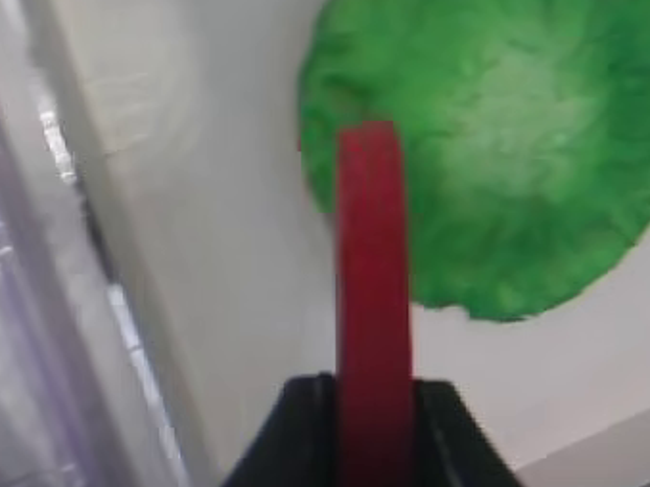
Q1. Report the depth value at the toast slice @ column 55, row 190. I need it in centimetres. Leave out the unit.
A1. no toast slice visible

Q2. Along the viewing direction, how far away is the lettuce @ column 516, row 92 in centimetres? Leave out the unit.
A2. 25.6

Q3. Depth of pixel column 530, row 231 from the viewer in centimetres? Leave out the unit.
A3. 26.6

